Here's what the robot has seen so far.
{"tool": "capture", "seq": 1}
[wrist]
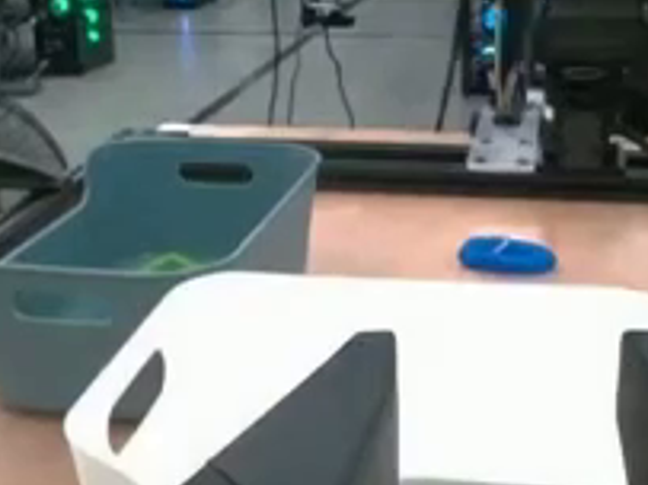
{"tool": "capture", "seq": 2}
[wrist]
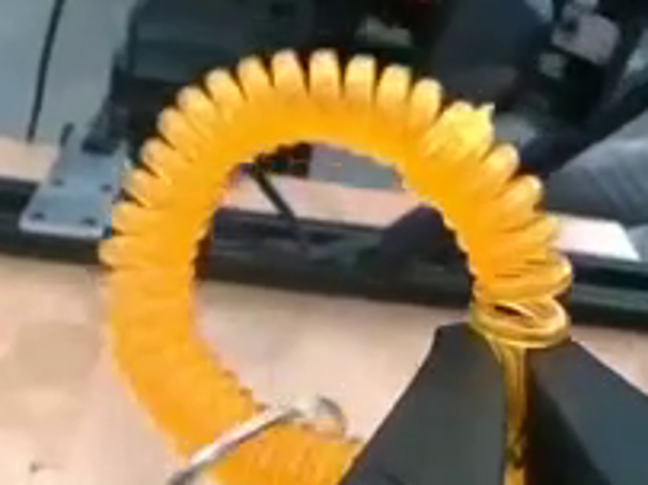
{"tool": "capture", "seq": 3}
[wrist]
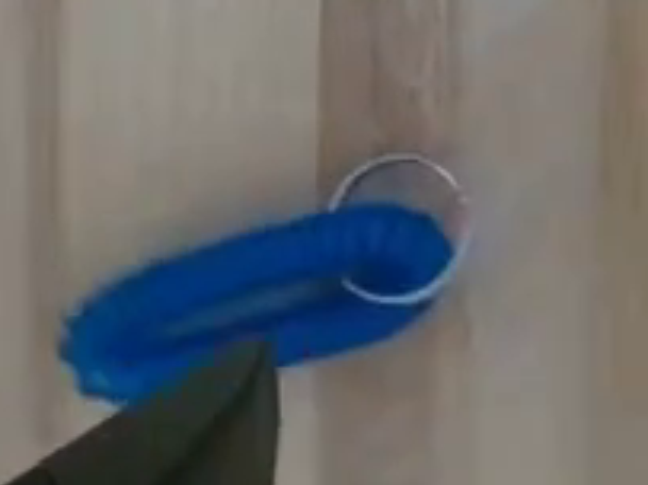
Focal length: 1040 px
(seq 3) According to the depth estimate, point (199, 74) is 16.8 cm from the camera.
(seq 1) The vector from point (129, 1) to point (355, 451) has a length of 543.6 cm.
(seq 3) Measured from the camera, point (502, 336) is 17.5 cm away.
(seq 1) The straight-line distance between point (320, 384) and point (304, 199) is 46.8 cm.
